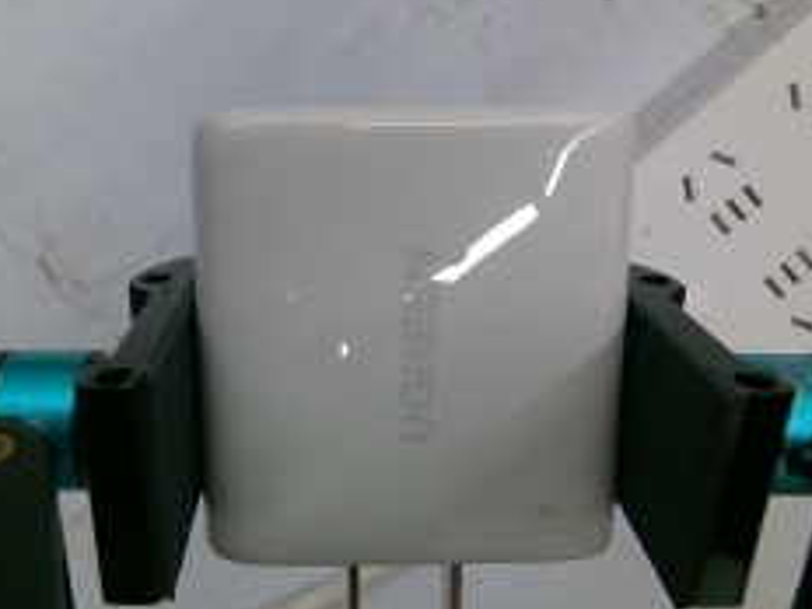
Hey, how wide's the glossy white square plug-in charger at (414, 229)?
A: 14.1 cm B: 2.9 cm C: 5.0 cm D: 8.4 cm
C: 5.0 cm
